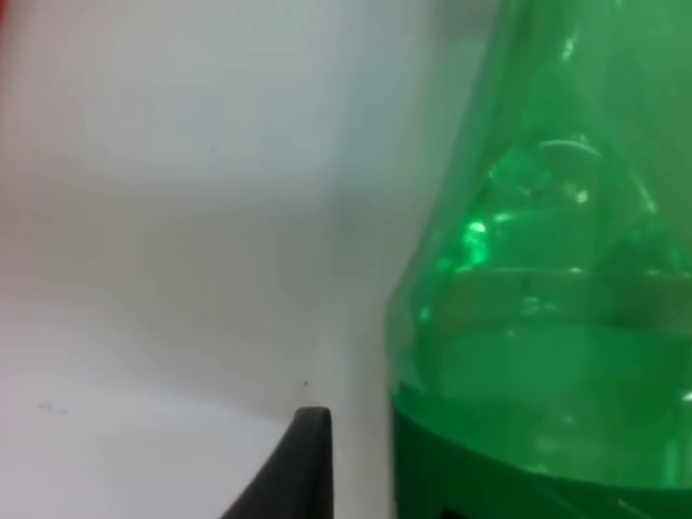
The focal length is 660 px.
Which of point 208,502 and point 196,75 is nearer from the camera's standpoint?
point 196,75

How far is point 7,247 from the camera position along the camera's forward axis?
0.126 meters

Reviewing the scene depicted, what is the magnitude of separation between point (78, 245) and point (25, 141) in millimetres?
21

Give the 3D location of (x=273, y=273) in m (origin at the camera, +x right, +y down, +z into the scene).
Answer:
(-0.015, 0.000, 0.126)

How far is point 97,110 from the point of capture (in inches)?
4.71

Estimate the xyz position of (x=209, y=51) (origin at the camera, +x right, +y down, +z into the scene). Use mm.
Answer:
(-25, -39, 117)

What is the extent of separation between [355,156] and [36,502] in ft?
0.319

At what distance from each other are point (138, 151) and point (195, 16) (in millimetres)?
26

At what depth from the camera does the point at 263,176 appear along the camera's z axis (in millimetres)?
122

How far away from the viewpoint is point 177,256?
0.126 m

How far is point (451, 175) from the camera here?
12.2 cm

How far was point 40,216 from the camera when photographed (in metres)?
0.124

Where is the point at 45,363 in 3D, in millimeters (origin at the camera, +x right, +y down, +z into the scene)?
(-60, 18, 132)

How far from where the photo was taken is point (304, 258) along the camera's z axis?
12.5cm

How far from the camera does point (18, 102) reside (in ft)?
0.392

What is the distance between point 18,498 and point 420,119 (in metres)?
0.112

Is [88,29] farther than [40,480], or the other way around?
[40,480]

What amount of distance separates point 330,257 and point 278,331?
1.8cm

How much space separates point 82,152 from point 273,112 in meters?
0.036

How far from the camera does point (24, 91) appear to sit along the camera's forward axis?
0.119m
